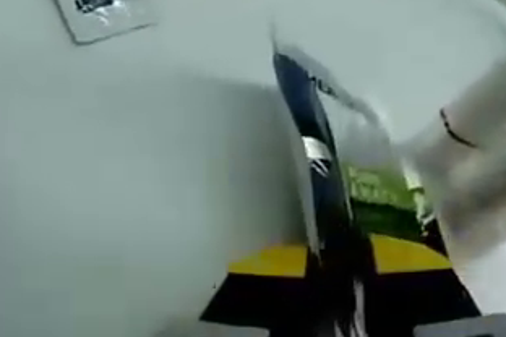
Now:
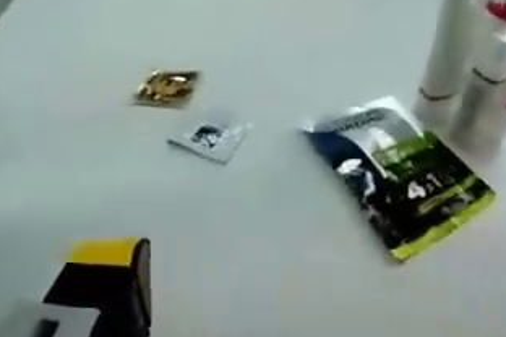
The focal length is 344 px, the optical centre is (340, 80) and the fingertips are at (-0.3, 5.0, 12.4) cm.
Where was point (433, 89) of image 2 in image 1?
[461, 124]
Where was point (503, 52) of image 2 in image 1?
out of view
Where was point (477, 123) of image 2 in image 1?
[499, 204]
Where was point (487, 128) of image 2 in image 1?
[501, 217]
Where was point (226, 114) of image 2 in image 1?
out of view
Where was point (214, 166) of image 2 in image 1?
[68, 39]
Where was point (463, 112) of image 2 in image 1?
[493, 179]
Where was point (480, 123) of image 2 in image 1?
[502, 210]
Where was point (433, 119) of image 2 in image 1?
[434, 164]
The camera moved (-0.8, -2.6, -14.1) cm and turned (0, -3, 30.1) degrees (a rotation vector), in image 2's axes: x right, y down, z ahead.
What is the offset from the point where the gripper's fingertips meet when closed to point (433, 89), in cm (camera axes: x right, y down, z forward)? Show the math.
In image 1: (461, 124)
Lens distortion: small
Without the rotation = (461, 124) rotated by (0, 3, -30.1) degrees = (487, 52)
Shift in x = 487 - 433 = 54 px
Pixels from centre = 487 - 340 = 147 px
Depth = (focal length · move right - pixels from centre · move ahead) / shift = (344 · (-0.8) - 147 · (-14.1)) / 54 = (-275.2 - (-2072.7)) / 54 = 1797.5 / 54 = 33.3 cm
Right of the camera ≈ 9.3 cm
Down from the camera ≈ 0.9 cm
Offset = (right, down, depth) - fingertips = (9.3, 0.9, 33.3) - (-0.3, 5.0, 12.4) = (9.6, -4.1, 20.9) cm
Would closing now pinch that exact spot? no
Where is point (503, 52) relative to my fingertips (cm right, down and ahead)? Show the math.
In image 1: out of view, so can't triangulate
Depth by eye ≈ 26.7 cm
Right of the camera ≈ 13.8 cm
Down from the camera ≈ -2.4 cm
Offset = (right, down, depth) - fingertips = (13.8, -2.4, 26.7) - (-0.3, 5.0, 12.4) = (14.1, -7.4, 14.3) cm
Would closing now pinch that exact spot? no
